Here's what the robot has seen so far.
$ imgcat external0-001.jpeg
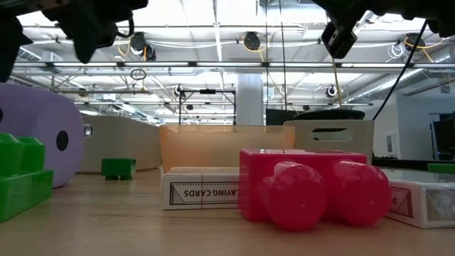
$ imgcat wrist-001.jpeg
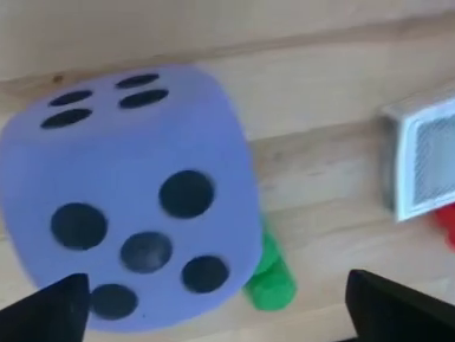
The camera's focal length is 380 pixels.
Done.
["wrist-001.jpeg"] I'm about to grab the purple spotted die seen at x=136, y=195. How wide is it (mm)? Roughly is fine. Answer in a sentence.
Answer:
From the image, the width of the purple spotted die seen at x=136, y=195 is estimated at 77 mm.
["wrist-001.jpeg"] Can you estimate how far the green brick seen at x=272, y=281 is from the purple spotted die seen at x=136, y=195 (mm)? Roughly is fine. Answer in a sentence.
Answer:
The vector from the purple spotted die seen at x=136, y=195 to the green brick seen at x=272, y=281 has a length of 121 mm.
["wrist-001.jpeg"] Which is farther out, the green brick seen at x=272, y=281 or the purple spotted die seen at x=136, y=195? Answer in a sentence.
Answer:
Of the green brick seen at x=272, y=281 and the purple spotted die seen at x=136, y=195, the more remote from the camera is the green brick.
